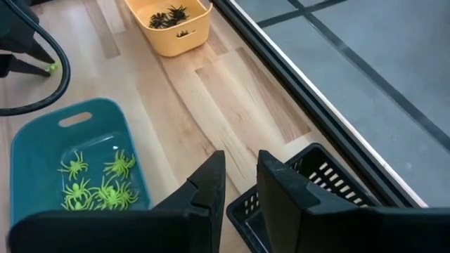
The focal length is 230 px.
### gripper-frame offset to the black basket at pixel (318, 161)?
8.3 centimeters to the right, 5.9 centimeters down and 10.4 centimeters forward

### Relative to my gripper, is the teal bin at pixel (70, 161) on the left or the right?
left

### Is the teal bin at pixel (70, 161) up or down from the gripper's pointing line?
down

